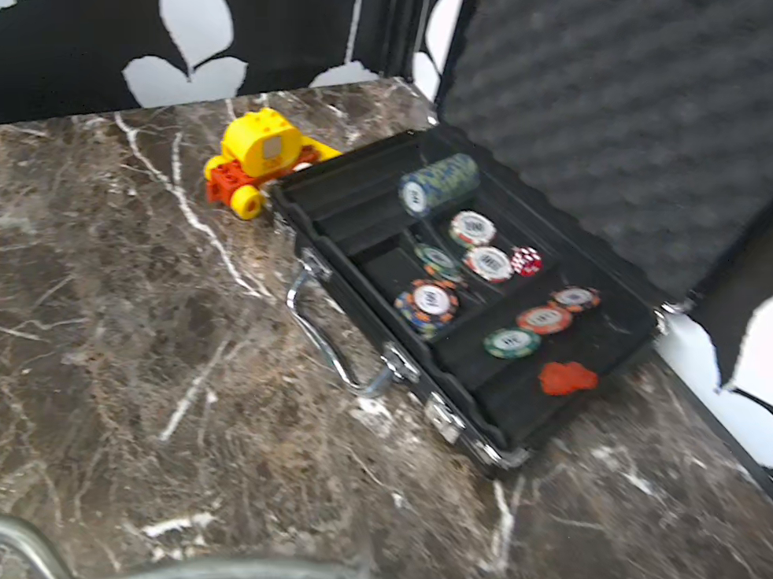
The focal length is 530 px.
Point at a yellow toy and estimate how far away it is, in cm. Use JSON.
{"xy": [264, 149], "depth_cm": 46.0}
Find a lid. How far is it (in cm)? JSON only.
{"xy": [658, 78], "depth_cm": 37.8}
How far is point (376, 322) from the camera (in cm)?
38.4
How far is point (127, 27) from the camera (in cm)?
55.5
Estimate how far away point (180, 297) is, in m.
0.417
